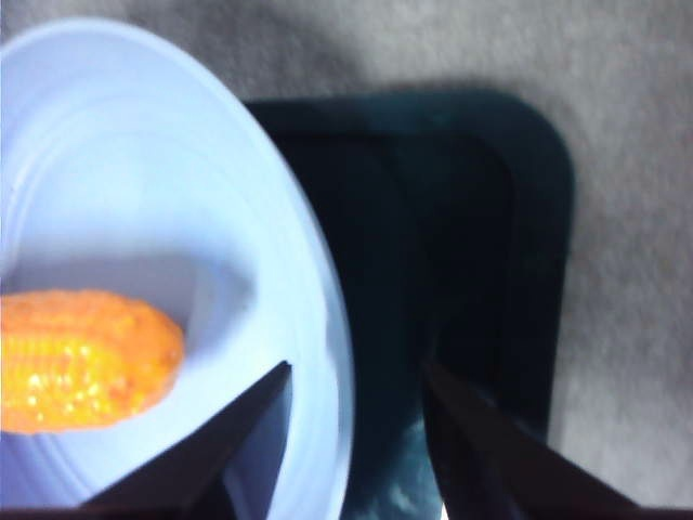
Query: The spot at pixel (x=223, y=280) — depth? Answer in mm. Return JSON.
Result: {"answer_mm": 159}
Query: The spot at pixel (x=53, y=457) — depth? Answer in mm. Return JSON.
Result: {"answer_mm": 206}
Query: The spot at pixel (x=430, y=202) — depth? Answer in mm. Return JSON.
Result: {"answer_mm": 130}
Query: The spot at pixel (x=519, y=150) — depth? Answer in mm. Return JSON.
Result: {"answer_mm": 118}
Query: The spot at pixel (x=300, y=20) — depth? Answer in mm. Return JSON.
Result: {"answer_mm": 142}
